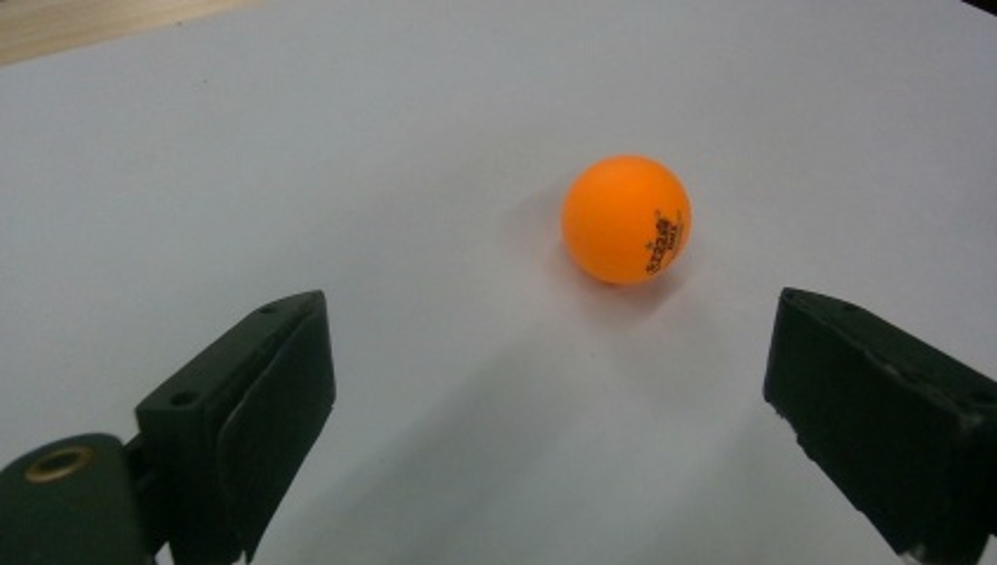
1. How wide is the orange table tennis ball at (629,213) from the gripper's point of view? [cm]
3.7
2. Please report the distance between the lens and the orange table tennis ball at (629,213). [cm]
14.5
